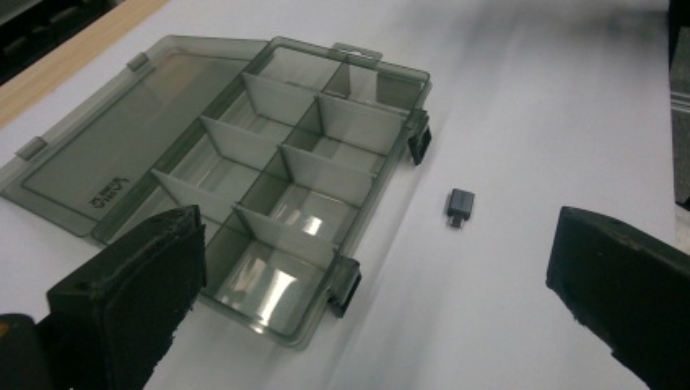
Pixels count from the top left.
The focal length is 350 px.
<question>What is the true length of the little block at (461,205), not its size in pixels? Tell me briefly.</question>
<answer>Approximately 1.0 inches.</answer>
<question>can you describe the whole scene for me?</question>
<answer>an empty, smoky-clear plastic organizer with its lid open sits on a white surface. a small dark piece that looks like a usb adapter lies to the right of it. two black gripper fingers poke in from the left and right sides.</answer>
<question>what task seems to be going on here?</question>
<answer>probably putting a small part into a box</answer>
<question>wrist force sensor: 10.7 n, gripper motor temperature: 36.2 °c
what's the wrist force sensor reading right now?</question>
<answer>the wrist force sensor reads 10.7 n.</answer>
<question>distance camera the little block at (461,205)
Tell me briefly.</question>
<answer>Its depth is about 8.9 inches.</answer>
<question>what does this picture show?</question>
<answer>a robot gripper's two dark fingers are over a white surface with an open, see-through divided box and a small dark adapter-like piece next to it.</answer>
